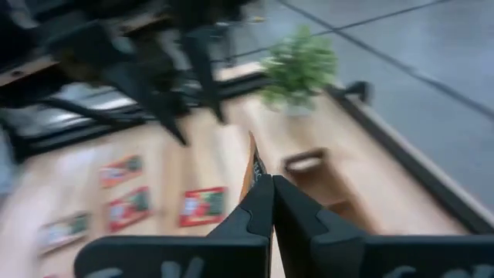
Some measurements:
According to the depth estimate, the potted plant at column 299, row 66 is 45 cm from the camera.
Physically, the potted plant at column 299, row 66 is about 18 cm in length.
